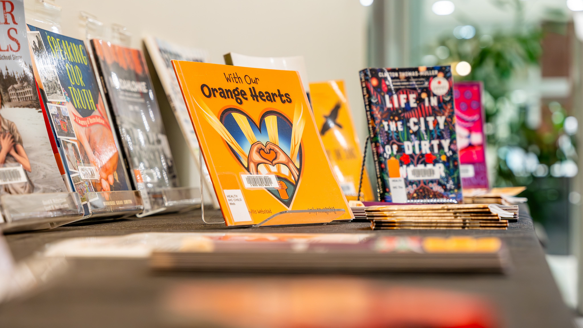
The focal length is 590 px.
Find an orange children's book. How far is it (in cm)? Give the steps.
Pixel: (259, 142)
Endpoints: (195, 62), (317, 221)
Apparent size = sqrt((317 - 195)**2 + (221 - 62)**2) = 200 px
Real size ~ 25.2 cm
Distance = focal length * real size / apparent size = 590 * 25.2 / 200 = 74.3 cm
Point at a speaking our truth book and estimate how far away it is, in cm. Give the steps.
Pixel: (76, 114)
Endpoints: (45, 30), (104, 191)
Apparent size = sqrt((104 - 45)**2 + (191 - 30)**2) = 171 px
Real size ~ 22.2 cm
Distance = focal length * real size / apparent size = 590 * 22.2 / 171 = 76.6 cm
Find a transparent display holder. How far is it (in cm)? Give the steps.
Pixel: (279, 216)
Endpoints: (200, 199), (349, 219)
Apparent size = sqrt((349 - 200)**2 + (219 - 199)**2) = 150 px
Real size ~ 18.3 cm
Distance = focal length * real size / apparent size = 590 * 18.3 / 150 = 72.0 cm
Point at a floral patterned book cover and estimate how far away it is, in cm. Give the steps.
Pixel: (413, 133)
Endpoints: (400, 68), (425, 202)
Apparent size = sqrt((425 - 400)**2 + (202 - 68)**2) = 136 px
Real size ~ 20.6 cm
Distance = focal length * real size / apparent size = 590 * 20.6 / 136 = 89.4 cm
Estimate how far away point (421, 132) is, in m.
0.894
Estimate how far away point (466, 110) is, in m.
1.244
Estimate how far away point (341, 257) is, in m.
0.467
